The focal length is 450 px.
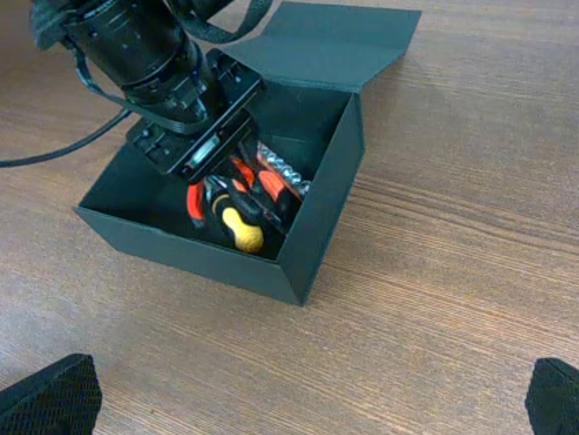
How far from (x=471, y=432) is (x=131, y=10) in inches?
13.65

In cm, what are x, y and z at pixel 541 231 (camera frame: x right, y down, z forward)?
(21.9, 1.3, 37.6)

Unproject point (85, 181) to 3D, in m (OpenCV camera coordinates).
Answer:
(-0.234, -0.042, 0.525)

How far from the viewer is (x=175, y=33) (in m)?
0.277

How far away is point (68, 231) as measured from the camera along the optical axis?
1.600 feet

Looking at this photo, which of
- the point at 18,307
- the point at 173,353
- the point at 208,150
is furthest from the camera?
the point at 18,307

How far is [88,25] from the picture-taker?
0.793 feet

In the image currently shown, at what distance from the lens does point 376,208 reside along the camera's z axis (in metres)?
0.424

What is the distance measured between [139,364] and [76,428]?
12.72 inches

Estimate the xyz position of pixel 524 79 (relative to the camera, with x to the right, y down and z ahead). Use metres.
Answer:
(0.259, -0.152, 0.474)

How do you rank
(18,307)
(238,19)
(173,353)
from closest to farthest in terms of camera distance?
1. (173,353)
2. (18,307)
3. (238,19)

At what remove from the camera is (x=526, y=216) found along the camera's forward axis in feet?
1.268

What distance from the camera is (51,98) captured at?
2.060 feet

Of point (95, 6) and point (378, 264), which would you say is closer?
point (95, 6)

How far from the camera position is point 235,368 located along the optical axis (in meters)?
0.369

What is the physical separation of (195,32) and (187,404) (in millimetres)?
278

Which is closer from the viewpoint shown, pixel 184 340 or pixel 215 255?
pixel 215 255

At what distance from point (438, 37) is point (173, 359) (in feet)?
1.534

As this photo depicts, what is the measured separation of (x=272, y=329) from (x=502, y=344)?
18.3cm

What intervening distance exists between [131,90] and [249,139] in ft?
0.333

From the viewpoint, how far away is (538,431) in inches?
3.51

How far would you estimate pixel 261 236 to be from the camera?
405 millimetres

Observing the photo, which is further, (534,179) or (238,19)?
(238,19)
